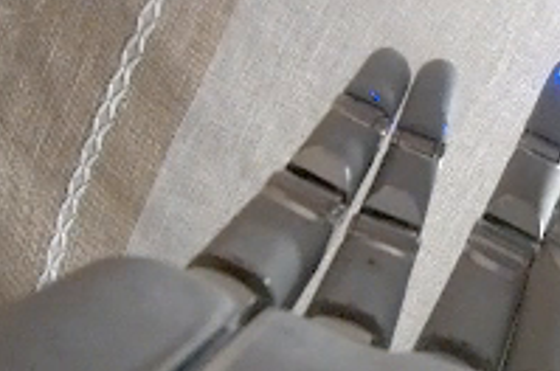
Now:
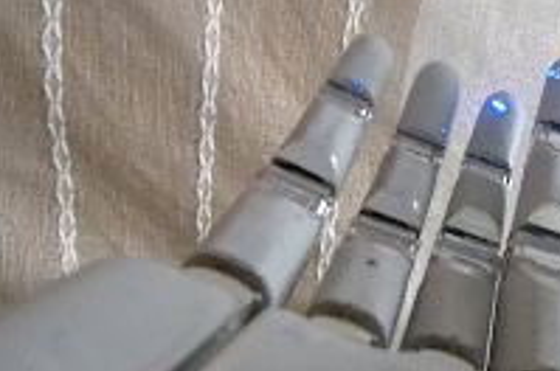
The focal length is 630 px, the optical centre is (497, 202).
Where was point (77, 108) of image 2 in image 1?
out of view
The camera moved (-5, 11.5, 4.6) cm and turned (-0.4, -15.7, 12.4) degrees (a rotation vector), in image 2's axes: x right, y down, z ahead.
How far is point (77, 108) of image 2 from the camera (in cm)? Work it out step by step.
In image 1: out of view, so can't triangulate
Depth by eye ≈ 47.0 cm
